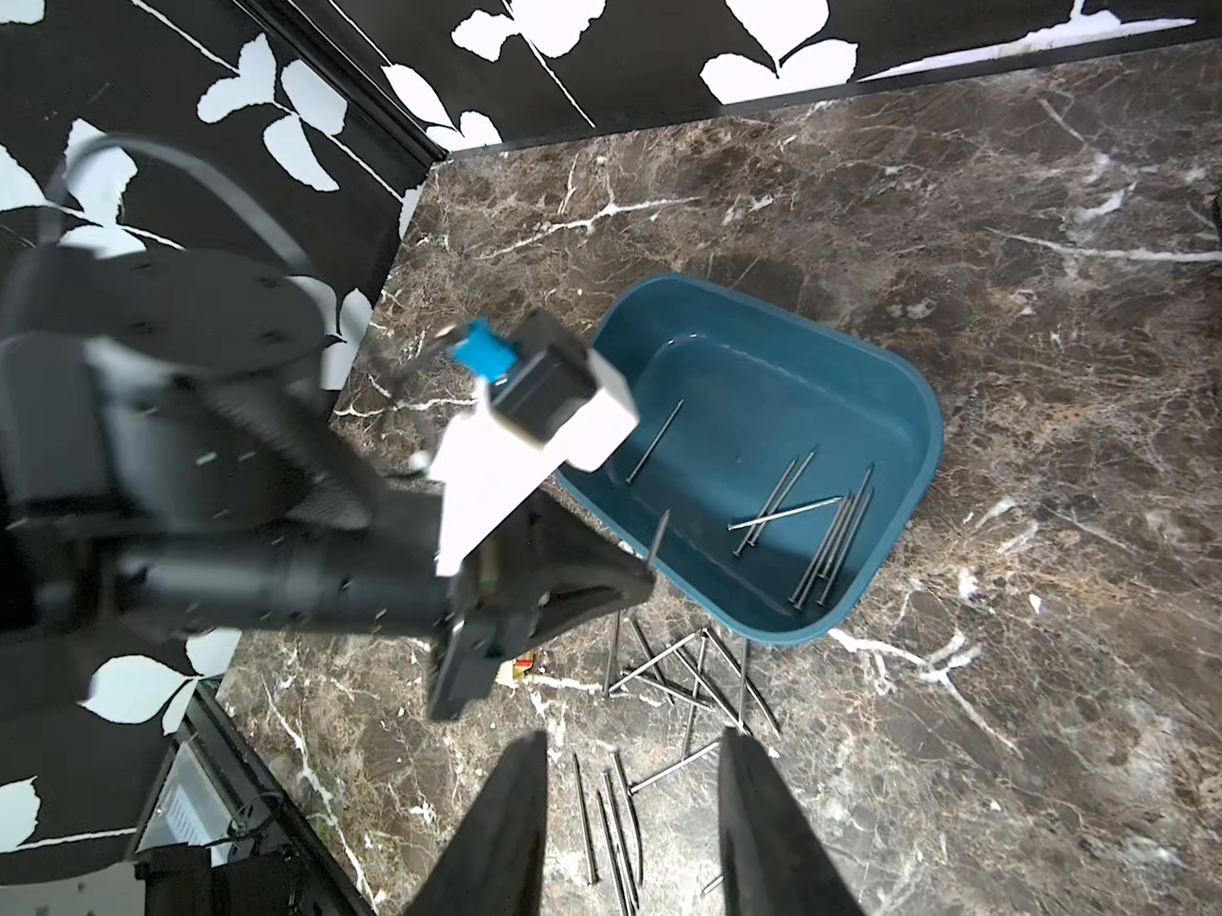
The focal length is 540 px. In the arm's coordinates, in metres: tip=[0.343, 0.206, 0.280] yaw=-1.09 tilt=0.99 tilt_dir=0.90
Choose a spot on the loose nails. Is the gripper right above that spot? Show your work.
Loose nails: at (686, 655)
Going straight down, the gripper lands at: (877, 717)
Error right in the picture ≈ -0.116 m
Error up in the picture ≈ 0.033 m
Picture right, in the arm's axes = (cos(yaw), sin(yaw)) = (cos(-1.09), sin(-1.09)) = (0.462, -0.887)
Picture up, in the arm's axes = (-sin(yaw), cos(yaw)) = (0.887, 0.462)
Move = error right × picture right + error up × picture up = -0.116 × (0.462, -0.887) + 0.033 × (0.887, 0.462) = (-0.024, 0.118) m
New position = tip + move = (0.343, 0.206) + (-0.024, 0.118) = (0.319, 0.324) m
Length of the move = √((-0.024)² + 0.118²) = 0.120 m
Lined up (within 0.02 m)? 0.120 ≥ 0.02, so no
